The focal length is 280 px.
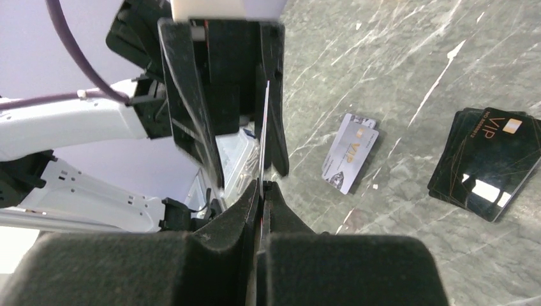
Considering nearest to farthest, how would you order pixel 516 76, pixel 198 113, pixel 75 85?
pixel 198 113 → pixel 516 76 → pixel 75 85

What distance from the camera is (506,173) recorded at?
21.6cm

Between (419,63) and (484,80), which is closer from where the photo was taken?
(484,80)

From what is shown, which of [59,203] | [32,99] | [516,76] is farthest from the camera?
[59,203]

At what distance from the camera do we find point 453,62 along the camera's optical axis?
284 mm

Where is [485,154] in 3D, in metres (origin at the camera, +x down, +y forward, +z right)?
(0.002, 0.231, 0.177)

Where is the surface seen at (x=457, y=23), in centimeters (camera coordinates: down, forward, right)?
(-13.6, 29.2, 19.4)

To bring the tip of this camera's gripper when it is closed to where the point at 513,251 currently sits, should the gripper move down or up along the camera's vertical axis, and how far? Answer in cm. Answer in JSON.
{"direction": "down", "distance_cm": 5.5}

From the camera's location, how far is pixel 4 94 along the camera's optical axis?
0.58 m

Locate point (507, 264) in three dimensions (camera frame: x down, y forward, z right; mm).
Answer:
(84, 203, 172)

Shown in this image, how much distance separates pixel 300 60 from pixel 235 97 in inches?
13.49

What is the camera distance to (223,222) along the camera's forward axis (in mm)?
88

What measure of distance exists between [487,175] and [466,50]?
13.3 cm

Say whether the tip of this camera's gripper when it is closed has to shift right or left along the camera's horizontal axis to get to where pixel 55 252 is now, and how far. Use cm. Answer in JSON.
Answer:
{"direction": "left", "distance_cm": 2.0}

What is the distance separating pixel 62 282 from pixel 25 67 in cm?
76.6

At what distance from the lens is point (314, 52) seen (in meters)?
0.51

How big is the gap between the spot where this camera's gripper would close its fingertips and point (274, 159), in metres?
0.06

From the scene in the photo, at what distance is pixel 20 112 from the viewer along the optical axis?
0.30m

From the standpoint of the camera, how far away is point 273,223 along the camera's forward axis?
0.281 feet

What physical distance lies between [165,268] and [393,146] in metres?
0.32

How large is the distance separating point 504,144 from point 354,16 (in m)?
0.31

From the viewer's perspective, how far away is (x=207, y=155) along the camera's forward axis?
195 mm

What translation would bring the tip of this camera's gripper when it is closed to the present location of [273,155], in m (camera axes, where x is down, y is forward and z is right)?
(-0.016, 0.063, 0.004)

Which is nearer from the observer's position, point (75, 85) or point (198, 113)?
point (198, 113)

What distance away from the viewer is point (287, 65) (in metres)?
0.58

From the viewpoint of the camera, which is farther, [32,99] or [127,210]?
[127,210]

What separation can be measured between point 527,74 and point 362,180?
18.0cm
